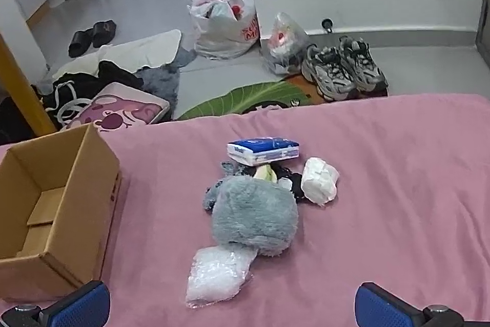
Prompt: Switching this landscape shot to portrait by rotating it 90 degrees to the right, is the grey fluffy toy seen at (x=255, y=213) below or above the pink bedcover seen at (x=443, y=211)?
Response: Above

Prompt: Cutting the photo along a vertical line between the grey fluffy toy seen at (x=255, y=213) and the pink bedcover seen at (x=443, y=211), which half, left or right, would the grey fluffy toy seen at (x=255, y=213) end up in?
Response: Left

